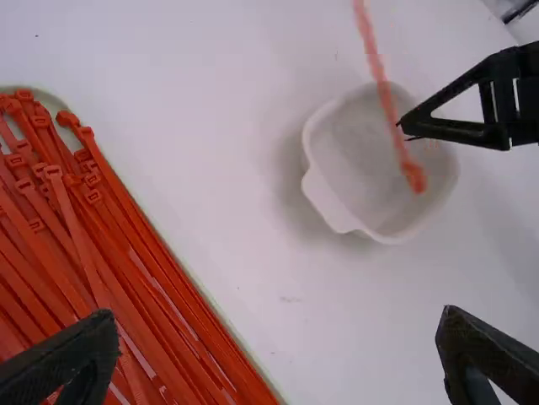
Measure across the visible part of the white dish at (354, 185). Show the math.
Actual span ≈ 15.0 cm
Opposite edges: (308, 120), (428, 218)
Span in the image = sqrt((428 - 308)^2 + (218 - 120)^2) = 155 px
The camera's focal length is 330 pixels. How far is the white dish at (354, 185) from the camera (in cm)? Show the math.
Depth = focal length * actual span / span in the image = 330 * 15.0 / 155 = 31.9 cm
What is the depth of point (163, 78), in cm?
29.7
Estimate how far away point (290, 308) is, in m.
0.264
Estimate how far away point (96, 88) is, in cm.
26.6
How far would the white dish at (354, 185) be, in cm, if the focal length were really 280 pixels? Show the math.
Depth = focal length * actual span / span in the image = 280 * 15.0 / 155 = 27.1 cm
